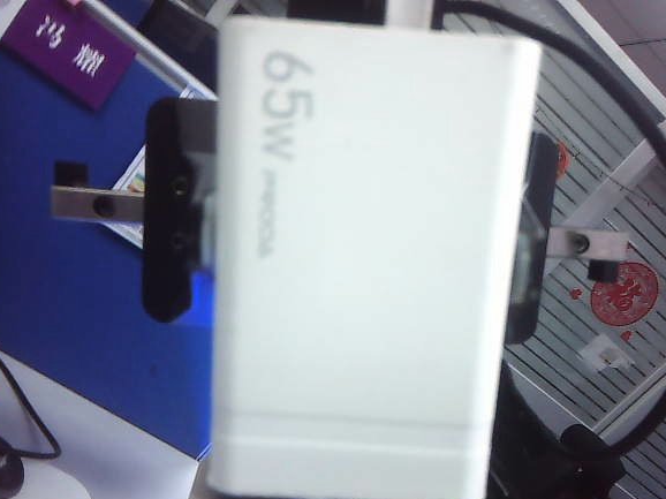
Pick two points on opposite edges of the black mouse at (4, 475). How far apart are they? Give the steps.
Real span ≈ 5.5 cm
Opposite edges: (4, 439), (4, 498)
Apparent span = 498 − 439 = 59 px
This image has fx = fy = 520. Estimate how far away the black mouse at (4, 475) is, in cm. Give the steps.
Depth = focal length × real span / apparent span = 520 × 5.5 / 59 = 48.5 cm
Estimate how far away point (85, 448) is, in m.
0.664
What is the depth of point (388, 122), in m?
0.068
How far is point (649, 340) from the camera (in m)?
1.982
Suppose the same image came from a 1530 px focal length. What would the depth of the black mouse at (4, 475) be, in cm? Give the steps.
Depth = focal length × real span / apparent span = 1530 × 5.5 / 59 = 142.6 cm
